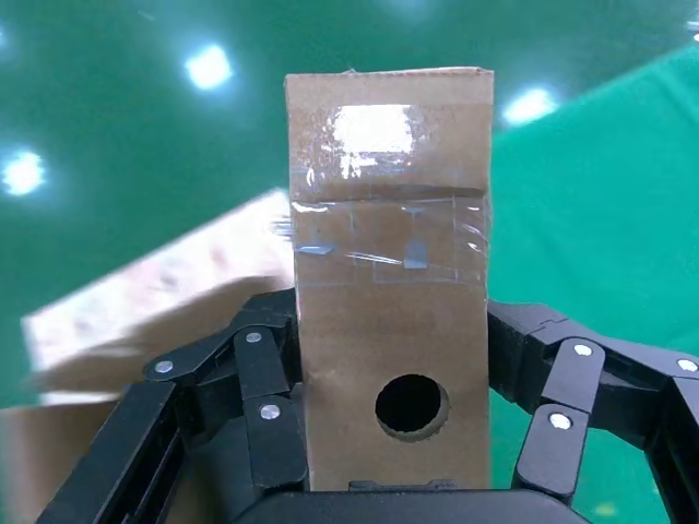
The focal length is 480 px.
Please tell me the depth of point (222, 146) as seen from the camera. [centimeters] 66.0cm.
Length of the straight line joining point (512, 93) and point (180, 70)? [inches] 18.5in.
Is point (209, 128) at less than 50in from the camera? Yes.
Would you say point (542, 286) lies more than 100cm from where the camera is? No.
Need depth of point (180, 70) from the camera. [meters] 0.689m.
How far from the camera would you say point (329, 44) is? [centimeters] 67.8cm.
